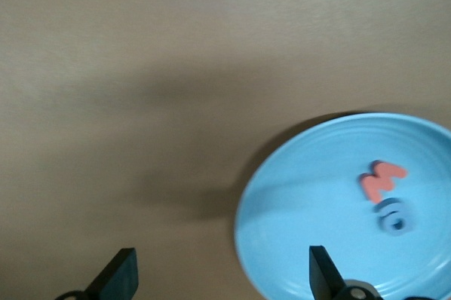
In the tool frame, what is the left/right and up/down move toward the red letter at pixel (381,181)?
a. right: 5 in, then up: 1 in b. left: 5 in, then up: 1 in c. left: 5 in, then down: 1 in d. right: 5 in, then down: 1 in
a
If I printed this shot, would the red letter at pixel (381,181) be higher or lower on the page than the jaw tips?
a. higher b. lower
a
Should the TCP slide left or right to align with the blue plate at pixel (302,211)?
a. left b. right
b
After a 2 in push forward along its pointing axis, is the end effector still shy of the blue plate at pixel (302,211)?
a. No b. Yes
b
